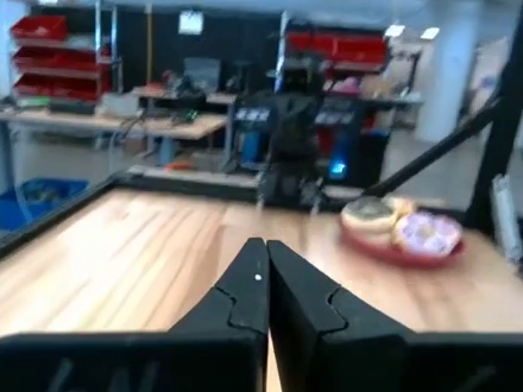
Question: Distance of the spot at pixel (x=63, y=28) from the lens?
Answer: Estimated at 3.6 metres.

Question: Distance of the spot at pixel (x=332, y=21) from the lens?
Answer: Estimated at 3.9 metres.

Question: Distance of the crimson plate at (x=405, y=257) from the lens?
Answer: Estimated at 0.6 metres.

Question: Distance of the spot at pixel (x=494, y=216) from the lens?
Answer: Estimated at 0.7 metres.

Question: Distance of the spot at pixel (x=145, y=116) from the lens?
Answer: Estimated at 2.2 metres.

Question: Distance of the spot at pixel (x=462, y=28) from the lens?
Answer: Estimated at 3.9 metres.

Question: how far away is the spot at pixel (x=469, y=229) from the camera in this shot
Answer: Depth: 0.7 metres.

Question: Calculate the distance from the spot at pixel (x=145, y=116) to the crimson plate at (x=405, y=257).
Answer: 1.9 metres or so.

